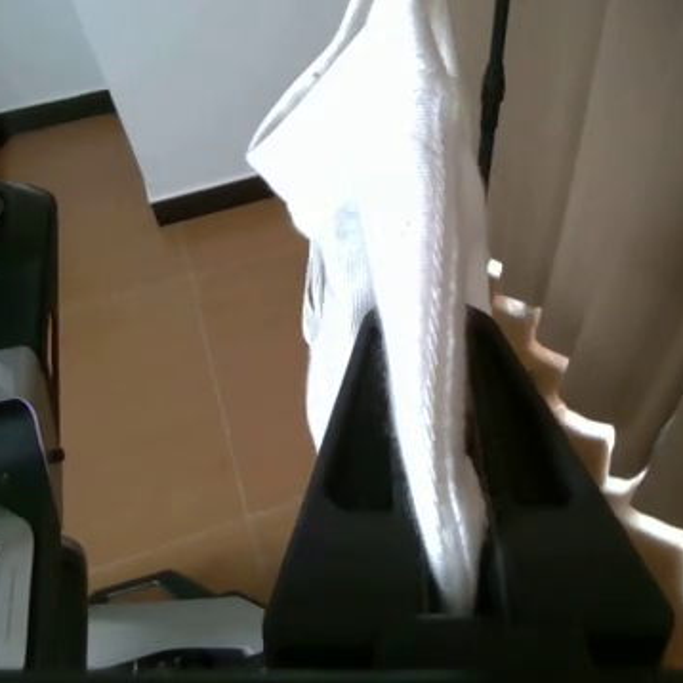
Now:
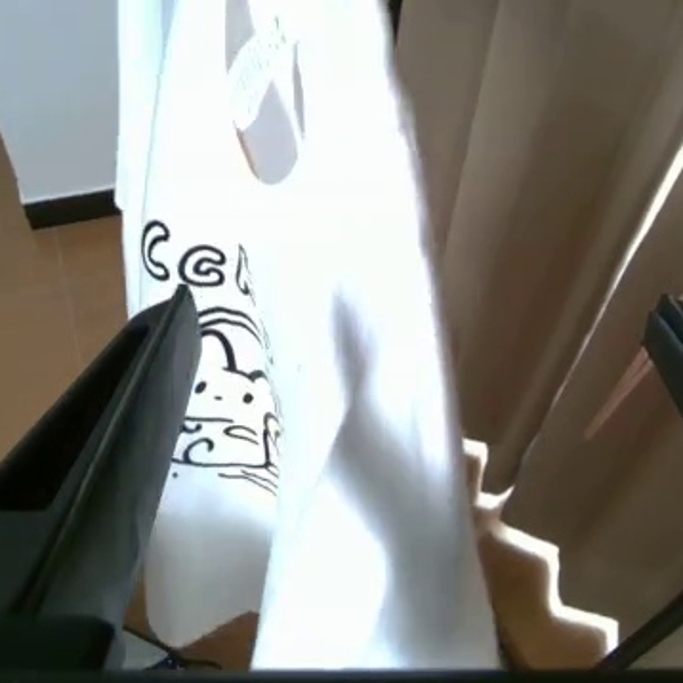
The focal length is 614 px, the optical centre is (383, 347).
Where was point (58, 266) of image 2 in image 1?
[185, 260]
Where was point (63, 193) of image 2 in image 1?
[187, 190]
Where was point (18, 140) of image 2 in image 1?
[144, 143]
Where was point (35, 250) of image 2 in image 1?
[163, 246]
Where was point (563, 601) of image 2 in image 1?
out of view
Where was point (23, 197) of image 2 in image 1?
[151, 196]
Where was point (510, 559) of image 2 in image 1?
[643, 546]
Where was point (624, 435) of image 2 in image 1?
out of view
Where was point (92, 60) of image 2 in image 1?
[206, 59]
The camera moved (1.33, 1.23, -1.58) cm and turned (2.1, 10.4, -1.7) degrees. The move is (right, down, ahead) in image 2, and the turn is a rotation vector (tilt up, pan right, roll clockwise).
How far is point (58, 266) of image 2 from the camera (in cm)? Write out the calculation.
In image 1: (185, 260)
Lens distortion: small
Without the rotation = (185, 260) rotated by (-2.1, -10.4, 1.7) degrees = (57, 269)
Shift in y = 269 - 266 = 3 px, too small to triangulate
Estimated depth ≈ 175.9 cm
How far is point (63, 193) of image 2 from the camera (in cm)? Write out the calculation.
In image 1: (187, 190)
Lens distortion: small
Without the rotation = (187, 190) rotated by (-2.1, -10.4, 1.7) degrees = (63, 195)
Shift in y = 195 - 193 = 2 px, too small to triangulate
Estimated depth ≈ 185.2 cm
